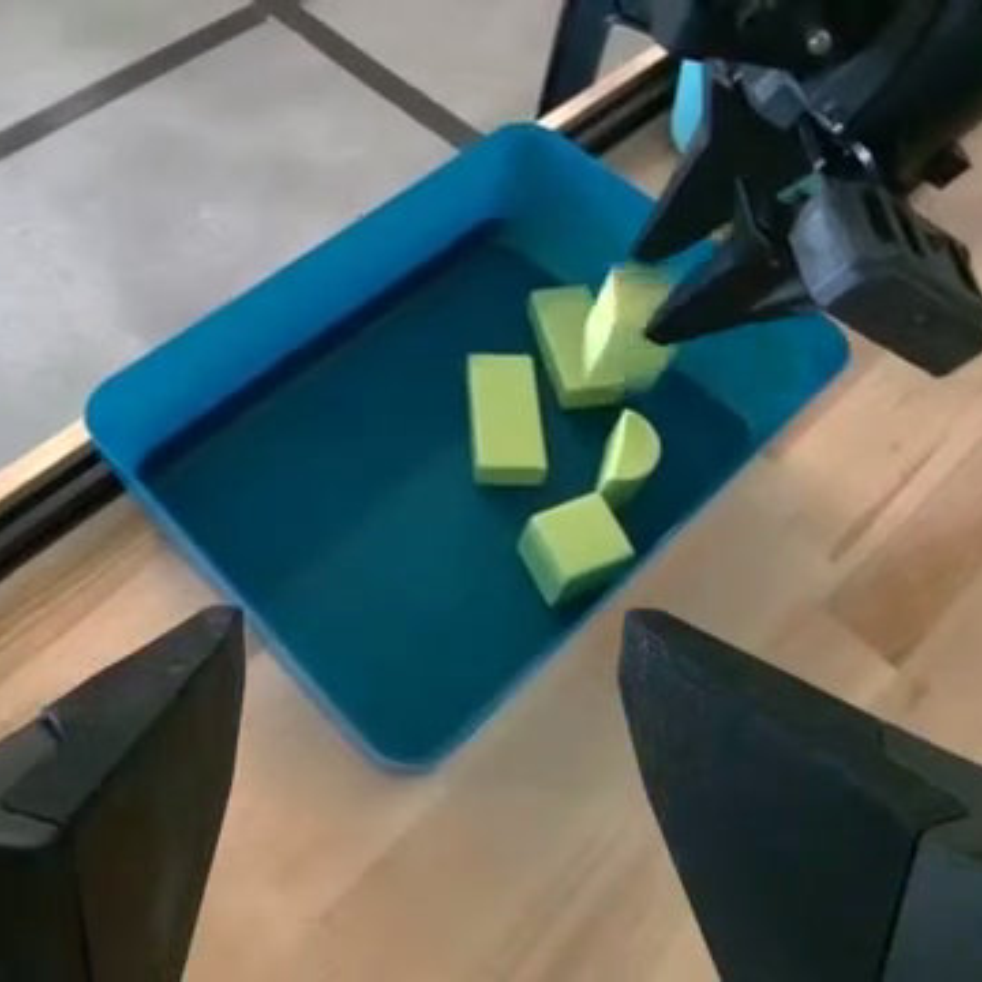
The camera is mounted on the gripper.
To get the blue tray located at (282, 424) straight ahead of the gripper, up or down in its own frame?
down
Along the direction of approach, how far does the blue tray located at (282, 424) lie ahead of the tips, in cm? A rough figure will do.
approximately 29 centimetres
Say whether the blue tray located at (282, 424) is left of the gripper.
yes
